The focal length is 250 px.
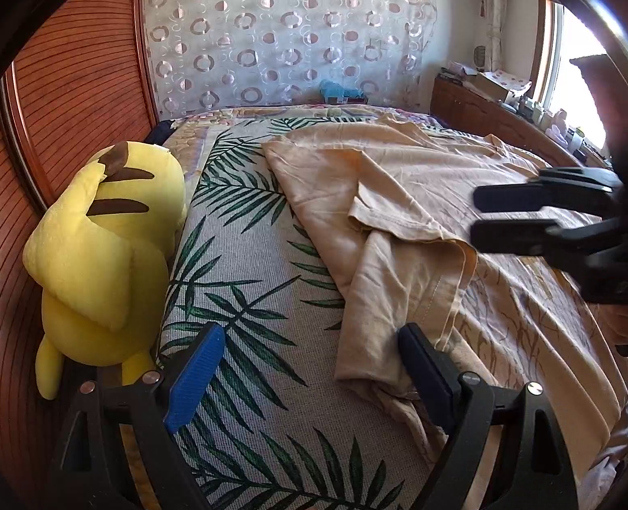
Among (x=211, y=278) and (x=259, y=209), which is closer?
(x=211, y=278)

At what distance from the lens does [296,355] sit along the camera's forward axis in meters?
0.109

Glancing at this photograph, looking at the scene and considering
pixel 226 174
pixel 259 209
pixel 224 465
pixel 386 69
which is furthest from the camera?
pixel 386 69

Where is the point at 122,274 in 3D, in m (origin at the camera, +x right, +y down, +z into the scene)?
(-0.216, 0.020, 0.223)

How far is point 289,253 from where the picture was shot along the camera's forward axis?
0.492ft

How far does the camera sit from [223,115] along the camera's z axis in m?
0.983

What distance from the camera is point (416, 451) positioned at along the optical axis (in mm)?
79

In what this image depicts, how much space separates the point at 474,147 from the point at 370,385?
13.68 inches

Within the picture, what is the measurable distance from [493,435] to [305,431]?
0.092 metres

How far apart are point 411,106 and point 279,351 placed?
225.6 cm

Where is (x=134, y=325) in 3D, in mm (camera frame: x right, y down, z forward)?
(-222, 85, 245)

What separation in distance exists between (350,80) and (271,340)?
2020 millimetres

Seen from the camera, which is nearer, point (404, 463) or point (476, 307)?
point (404, 463)

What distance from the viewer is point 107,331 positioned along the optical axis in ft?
0.683

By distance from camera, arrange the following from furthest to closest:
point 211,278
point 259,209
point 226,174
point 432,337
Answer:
point 226,174, point 259,209, point 211,278, point 432,337

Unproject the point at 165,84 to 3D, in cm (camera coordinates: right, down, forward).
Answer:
(-106.5, -125.2, 127.7)

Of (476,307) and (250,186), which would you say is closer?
(476,307)

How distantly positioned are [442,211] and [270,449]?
0.629 feet

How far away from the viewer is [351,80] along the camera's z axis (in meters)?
1.565

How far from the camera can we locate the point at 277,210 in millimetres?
176

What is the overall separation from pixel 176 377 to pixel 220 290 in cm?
6.4

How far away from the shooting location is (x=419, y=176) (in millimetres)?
210

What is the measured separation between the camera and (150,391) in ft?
0.194
